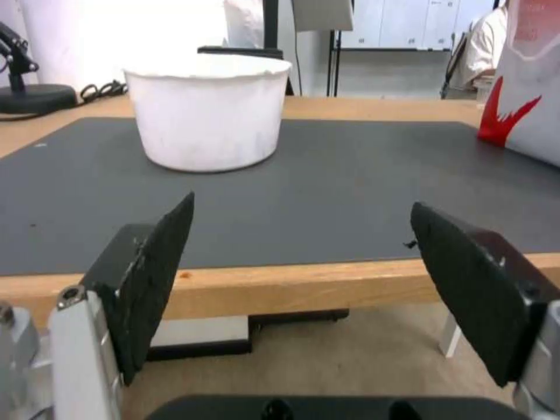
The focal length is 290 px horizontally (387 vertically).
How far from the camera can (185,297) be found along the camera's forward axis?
0.722ft

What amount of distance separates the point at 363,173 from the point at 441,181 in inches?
3.95

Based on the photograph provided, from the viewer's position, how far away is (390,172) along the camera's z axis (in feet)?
1.269

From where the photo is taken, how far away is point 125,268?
83mm

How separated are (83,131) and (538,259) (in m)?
0.622

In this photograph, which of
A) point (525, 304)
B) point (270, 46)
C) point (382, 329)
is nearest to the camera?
point (525, 304)

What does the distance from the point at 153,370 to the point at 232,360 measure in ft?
0.971

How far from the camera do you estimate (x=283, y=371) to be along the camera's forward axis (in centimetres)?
108.8

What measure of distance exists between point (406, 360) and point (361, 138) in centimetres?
92.5

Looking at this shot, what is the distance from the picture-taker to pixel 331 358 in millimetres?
1138

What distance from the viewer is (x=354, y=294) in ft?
0.791

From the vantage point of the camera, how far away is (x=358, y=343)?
3.921 feet

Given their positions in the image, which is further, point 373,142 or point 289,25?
point 289,25

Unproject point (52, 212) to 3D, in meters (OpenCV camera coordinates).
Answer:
(-0.223, 0.001, 0.275)

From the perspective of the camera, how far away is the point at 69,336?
6.7cm

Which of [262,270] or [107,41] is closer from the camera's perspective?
[262,270]

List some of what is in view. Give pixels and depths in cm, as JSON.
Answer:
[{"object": "bowl", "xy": [207, 111], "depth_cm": 32.2}]

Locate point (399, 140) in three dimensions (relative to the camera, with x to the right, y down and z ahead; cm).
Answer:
(21.2, -9.3, 49.8)
